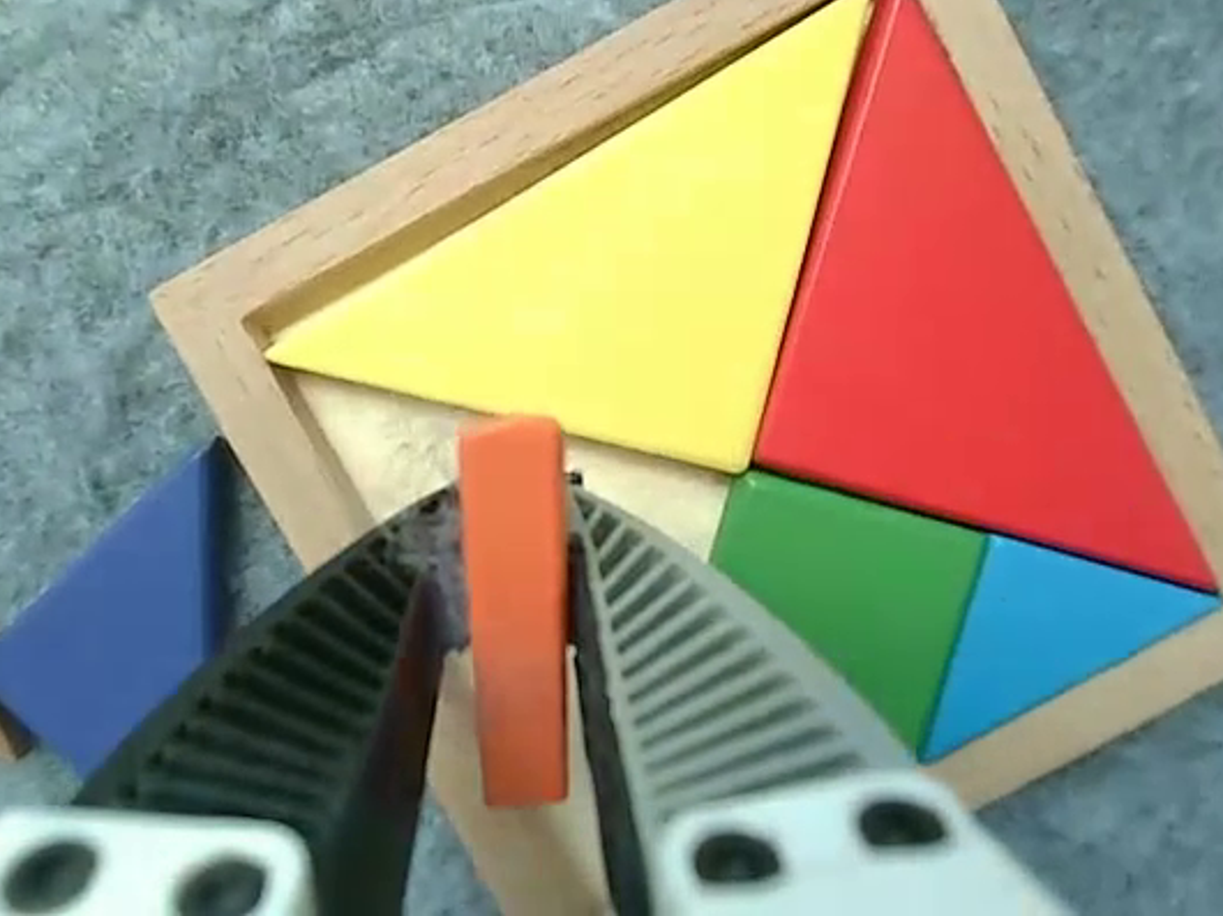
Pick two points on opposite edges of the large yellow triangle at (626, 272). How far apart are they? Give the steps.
Physical span ≈ 4.7 cm
Opposite edges: (564, 166), (742, 466)
Span in pixels = sqrt((742 - 564)^2 + (466 - 166)^2) = 349 px
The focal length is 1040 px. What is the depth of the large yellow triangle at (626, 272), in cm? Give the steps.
Depth = focal length * physical span / span in pixels = 1040 * 4.7 / 349 = 14.0 cm
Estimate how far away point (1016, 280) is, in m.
0.140
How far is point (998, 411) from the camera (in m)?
0.141
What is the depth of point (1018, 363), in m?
0.141
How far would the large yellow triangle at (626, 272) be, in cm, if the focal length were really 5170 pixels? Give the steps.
Depth = focal length * physical span / span in pixels = 5170 * 4.7 / 349 = 69.6 cm
